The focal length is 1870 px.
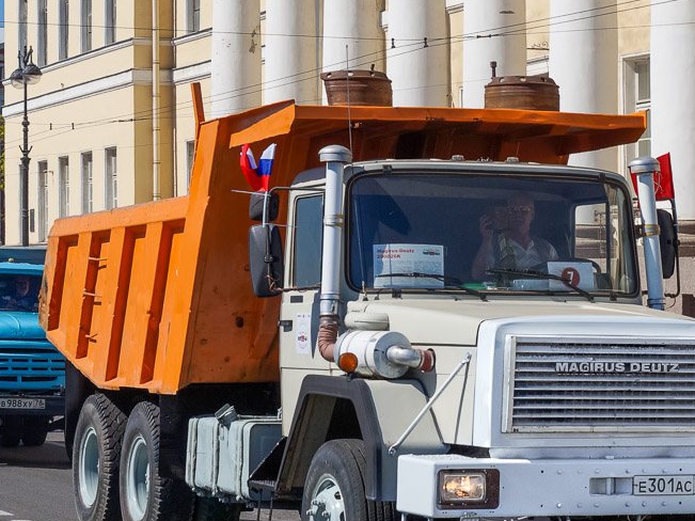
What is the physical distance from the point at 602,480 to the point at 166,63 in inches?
1766

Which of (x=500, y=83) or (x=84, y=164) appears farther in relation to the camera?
(x=84, y=164)

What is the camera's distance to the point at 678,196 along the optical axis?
1166 inches

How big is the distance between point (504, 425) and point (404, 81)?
2906 cm

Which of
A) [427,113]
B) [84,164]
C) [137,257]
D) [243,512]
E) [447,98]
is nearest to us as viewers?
[427,113]

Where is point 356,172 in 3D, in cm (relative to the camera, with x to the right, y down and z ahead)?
(4, -46, 981)

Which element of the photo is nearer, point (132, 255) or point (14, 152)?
point (132, 255)

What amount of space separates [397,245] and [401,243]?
0.02 meters

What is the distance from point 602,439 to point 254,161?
308 centimetres

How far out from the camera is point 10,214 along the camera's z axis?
66.0 m

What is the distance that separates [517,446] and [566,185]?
198 centimetres

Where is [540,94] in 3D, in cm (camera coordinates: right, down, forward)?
(114, -98, 1104)

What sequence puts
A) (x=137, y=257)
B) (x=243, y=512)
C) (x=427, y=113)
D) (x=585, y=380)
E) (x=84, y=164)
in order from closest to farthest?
1. (x=585, y=380)
2. (x=427, y=113)
3. (x=137, y=257)
4. (x=243, y=512)
5. (x=84, y=164)

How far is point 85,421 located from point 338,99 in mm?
3905

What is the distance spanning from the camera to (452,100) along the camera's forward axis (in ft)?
126

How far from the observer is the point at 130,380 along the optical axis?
1249 cm

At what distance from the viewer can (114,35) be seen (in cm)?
5424

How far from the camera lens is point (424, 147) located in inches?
417

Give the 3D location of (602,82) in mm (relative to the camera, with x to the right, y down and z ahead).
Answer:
(4314, -3007, 31489)

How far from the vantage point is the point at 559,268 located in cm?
981

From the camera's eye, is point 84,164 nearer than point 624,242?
No

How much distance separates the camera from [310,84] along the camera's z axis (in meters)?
41.7

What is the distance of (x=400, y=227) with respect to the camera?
32.0 ft
